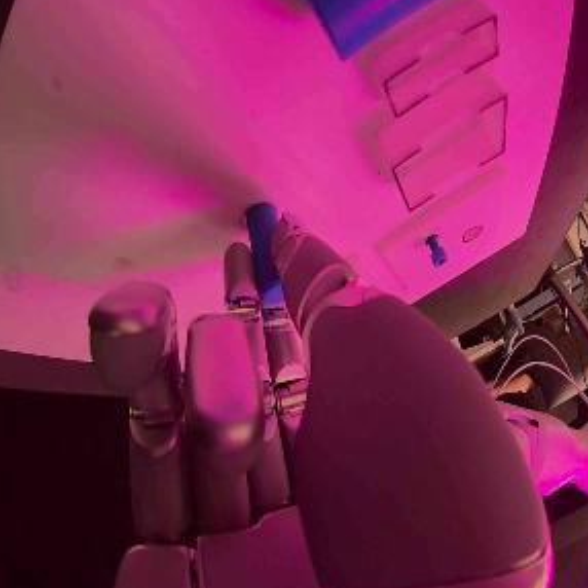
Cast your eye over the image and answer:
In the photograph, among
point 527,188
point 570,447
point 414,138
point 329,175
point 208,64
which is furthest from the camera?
point 570,447

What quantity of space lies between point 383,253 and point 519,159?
0.406ft

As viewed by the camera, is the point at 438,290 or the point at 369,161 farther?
the point at 438,290

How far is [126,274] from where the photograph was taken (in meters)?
0.147

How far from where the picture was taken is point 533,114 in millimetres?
122

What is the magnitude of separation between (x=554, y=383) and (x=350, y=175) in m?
1.644

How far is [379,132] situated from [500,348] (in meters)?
1.707

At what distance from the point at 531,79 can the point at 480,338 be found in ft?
5.611

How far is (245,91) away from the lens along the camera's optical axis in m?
0.098

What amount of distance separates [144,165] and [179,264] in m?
0.059

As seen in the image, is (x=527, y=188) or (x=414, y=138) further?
(x=527, y=188)

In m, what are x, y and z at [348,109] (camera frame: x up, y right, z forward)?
(0.067, 0.022, 0.114)

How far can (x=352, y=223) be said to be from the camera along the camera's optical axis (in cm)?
18.0

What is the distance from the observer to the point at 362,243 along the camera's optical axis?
201 mm

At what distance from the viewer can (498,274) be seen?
1.181 feet

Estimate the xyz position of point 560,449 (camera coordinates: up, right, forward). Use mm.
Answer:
(-174, 387, 254)

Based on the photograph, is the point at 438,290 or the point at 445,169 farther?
the point at 438,290

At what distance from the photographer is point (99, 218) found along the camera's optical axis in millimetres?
115

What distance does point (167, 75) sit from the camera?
3.29 inches

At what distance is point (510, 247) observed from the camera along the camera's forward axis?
0.288 m

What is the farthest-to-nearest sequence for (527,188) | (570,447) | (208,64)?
(570,447) > (527,188) > (208,64)

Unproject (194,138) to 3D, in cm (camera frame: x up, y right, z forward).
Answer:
(5.1, -4.1, 10.6)
